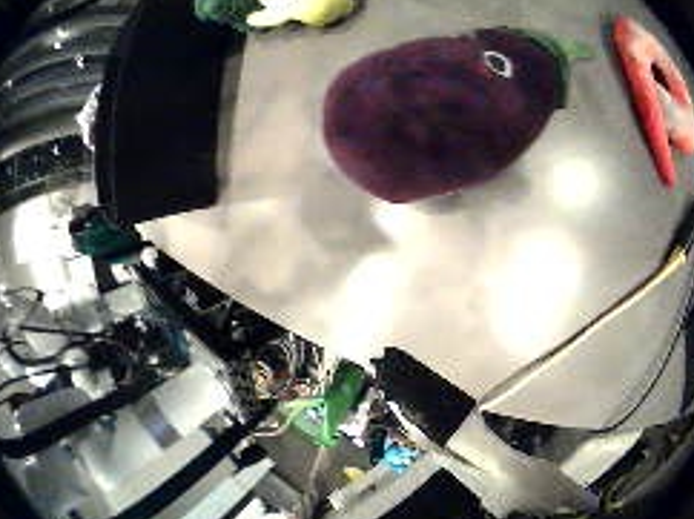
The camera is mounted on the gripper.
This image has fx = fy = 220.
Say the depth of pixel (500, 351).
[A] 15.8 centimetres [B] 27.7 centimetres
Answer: [A] 15.8 centimetres
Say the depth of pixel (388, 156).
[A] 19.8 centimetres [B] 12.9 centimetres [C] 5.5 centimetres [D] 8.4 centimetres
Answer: [D] 8.4 centimetres
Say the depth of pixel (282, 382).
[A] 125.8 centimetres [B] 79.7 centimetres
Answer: [B] 79.7 centimetres
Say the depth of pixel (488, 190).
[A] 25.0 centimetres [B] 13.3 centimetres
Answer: [B] 13.3 centimetres
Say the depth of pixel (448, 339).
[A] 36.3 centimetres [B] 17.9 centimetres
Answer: [B] 17.9 centimetres
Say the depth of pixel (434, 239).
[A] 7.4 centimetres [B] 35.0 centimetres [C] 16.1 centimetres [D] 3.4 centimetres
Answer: [C] 16.1 centimetres
